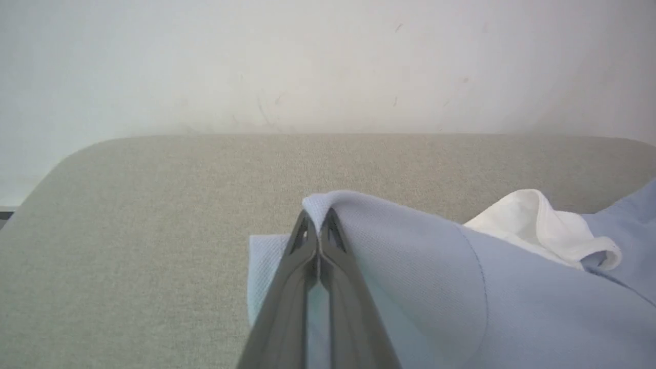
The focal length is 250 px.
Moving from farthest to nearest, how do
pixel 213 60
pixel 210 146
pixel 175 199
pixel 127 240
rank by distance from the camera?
1. pixel 213 60
2. pixel 210 146
3. pixel 175 199
4. pixel 127 240

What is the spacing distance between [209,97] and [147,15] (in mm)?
151

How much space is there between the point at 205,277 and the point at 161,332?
0.161 ft

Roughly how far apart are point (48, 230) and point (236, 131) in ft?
1.118

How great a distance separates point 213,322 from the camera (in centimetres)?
20.1

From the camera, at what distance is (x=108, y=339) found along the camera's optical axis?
0.192m

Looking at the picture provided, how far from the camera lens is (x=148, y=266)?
23.3 centimetres

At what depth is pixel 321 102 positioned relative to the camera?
0.503 metres

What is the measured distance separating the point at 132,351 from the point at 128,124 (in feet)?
1.583

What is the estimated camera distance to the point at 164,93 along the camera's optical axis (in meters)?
0.470

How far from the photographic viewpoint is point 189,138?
38.8cm

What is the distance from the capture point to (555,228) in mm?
236

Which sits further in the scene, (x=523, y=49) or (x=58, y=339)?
(x=523, y=49)

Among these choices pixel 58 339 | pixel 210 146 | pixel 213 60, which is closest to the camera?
pixel 58 339

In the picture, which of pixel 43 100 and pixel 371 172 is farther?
pixel 43 100

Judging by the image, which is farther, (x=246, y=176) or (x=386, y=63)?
(x=386, y=63)

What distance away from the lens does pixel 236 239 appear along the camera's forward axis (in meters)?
0.253

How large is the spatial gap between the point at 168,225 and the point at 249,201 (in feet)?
0.276

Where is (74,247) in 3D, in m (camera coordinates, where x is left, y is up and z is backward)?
(0.254, -0.070, -0.248)

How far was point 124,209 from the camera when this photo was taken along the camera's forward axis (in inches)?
11.02

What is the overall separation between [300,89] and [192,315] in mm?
398

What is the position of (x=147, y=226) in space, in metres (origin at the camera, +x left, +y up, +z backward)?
(0.186, -0.050, -0.264)

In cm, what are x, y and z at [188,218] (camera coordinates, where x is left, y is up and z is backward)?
(14.6, -4.3, -27.2)
